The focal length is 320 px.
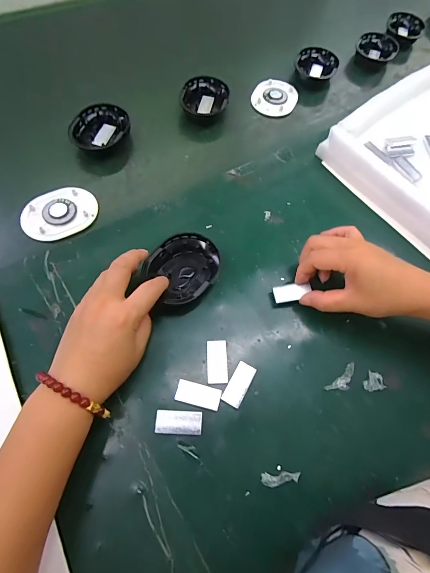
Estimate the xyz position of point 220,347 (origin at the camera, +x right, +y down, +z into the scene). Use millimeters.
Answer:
(6, 63, 329)

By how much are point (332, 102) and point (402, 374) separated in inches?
17.56

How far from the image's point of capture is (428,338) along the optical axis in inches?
13.78

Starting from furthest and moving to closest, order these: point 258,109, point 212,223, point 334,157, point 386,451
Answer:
1. point 258,109
2. point 334,157
3. point 212,223
4. point 386,451

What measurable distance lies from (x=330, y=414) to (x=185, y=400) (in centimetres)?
14.2

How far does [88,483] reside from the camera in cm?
27.1

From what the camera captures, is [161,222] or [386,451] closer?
[386,451]

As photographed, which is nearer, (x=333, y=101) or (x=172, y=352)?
(x=172, y=352)

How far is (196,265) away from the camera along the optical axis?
14.62 inches

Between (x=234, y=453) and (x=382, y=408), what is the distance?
0.158 m

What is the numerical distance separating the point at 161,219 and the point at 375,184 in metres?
0.287

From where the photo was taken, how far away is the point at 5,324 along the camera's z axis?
0.326 meters

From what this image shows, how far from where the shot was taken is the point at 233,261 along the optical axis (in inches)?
14.97

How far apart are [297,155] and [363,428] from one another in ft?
1.190

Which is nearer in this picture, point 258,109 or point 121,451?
point 121,451

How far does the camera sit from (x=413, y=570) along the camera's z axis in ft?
0.523

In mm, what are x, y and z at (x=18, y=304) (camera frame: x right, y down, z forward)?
(-206, 18, 334)

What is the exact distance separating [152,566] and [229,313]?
22.6 centimetres

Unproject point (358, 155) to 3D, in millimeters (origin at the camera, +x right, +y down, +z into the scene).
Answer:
(190, -174, 421)

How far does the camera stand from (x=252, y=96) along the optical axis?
518 mm

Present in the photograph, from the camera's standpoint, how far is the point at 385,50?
589 mm

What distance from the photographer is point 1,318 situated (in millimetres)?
328

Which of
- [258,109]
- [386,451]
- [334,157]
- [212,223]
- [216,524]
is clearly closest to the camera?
[216,524]
